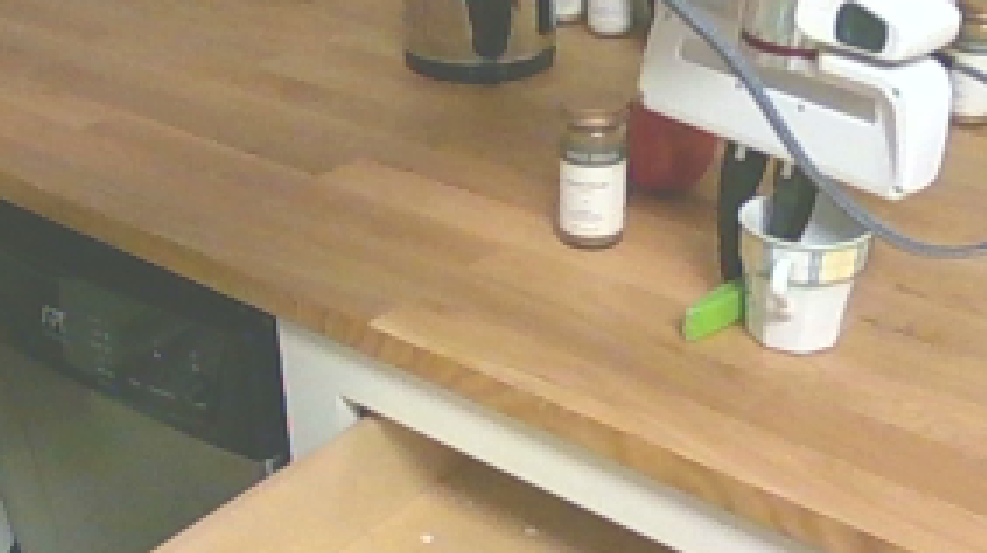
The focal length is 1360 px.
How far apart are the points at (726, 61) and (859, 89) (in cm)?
9.2
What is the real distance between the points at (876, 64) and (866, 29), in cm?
2.1
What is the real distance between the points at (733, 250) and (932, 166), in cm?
14.4
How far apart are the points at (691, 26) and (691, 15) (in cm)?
0.6
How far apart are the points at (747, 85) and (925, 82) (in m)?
0.112
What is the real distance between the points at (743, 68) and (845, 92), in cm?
7.0
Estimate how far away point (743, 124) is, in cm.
81.8
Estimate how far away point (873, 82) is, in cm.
74.0
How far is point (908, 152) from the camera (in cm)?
74.0
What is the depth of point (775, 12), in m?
0.750
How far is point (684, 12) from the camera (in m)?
0.825
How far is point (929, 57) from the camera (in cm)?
74.5
